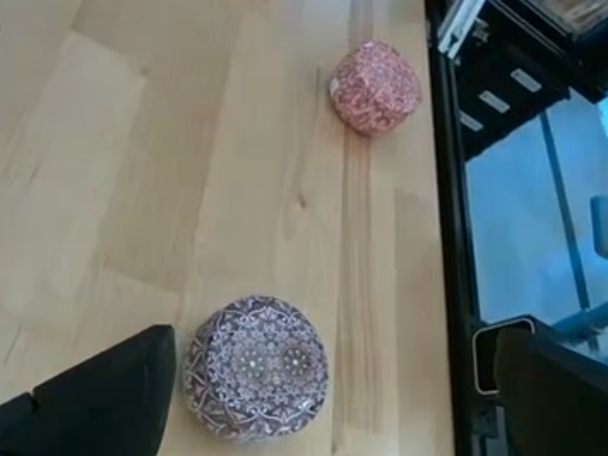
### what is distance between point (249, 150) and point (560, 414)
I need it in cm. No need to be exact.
approx. 28 centimetres

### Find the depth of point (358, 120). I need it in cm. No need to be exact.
approx. 40 centimetres

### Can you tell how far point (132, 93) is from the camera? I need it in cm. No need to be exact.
approx. 31 centimetres

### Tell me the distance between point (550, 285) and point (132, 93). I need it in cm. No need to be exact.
approx. 209 centimetres

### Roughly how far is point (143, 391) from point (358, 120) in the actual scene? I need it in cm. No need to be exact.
approx. 34 centimetres

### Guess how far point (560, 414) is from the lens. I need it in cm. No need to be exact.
approx. 9 centimetres

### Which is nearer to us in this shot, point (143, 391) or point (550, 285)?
point (143, 391)

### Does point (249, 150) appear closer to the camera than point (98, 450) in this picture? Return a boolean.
false

